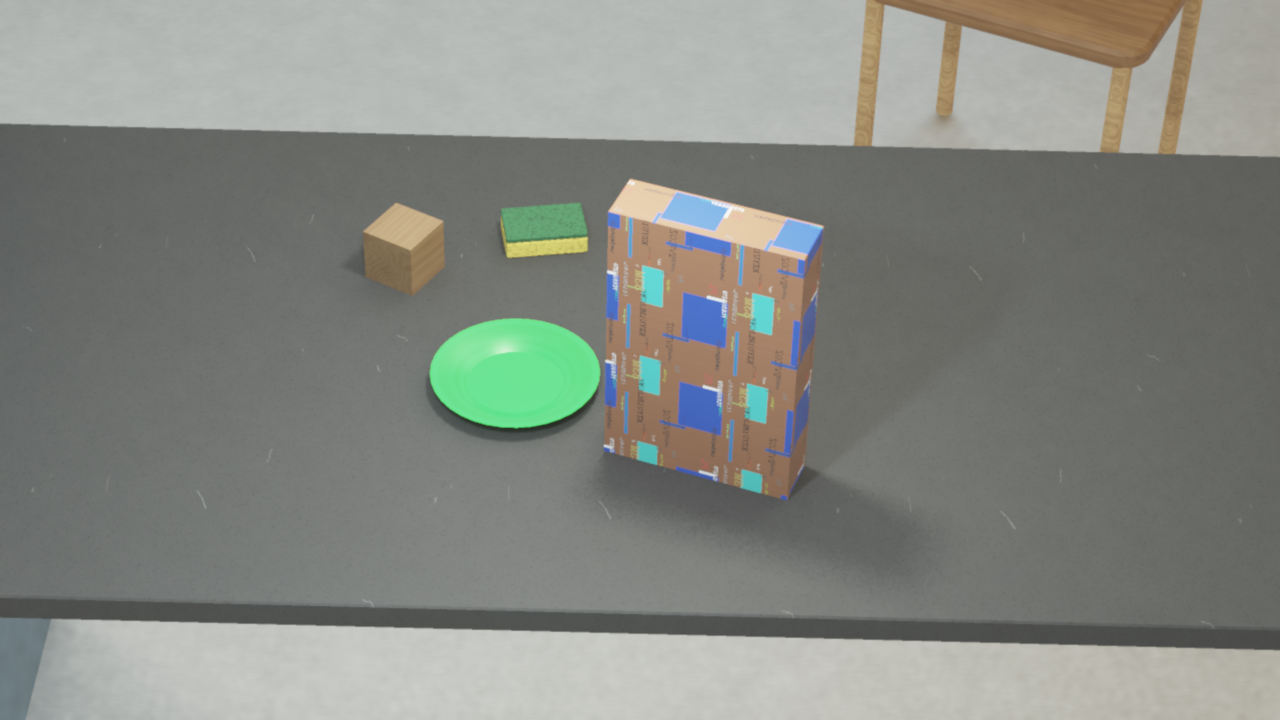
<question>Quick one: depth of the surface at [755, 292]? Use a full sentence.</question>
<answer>Along the camera's viewing axis, the surface at [755, 292] is 8.2ft out.</answer>
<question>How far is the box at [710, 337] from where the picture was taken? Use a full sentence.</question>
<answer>The camera is separated from the box at [710, 337] by 8.4ft.</answer>
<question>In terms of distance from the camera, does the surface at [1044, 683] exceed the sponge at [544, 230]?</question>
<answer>Yes</answer>
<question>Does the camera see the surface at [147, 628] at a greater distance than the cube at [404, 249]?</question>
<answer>Yes</answer>
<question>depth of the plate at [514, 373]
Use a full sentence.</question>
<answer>The plate at [514, 373] has a depth from the camera of 9.1ft.</answer>
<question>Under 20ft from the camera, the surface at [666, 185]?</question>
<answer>Yes</answer>
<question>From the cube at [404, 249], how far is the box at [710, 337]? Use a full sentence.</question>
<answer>The estimated distance from the box at [710, 337] to the cube at [404, 249] is 1.4ft.</answer>
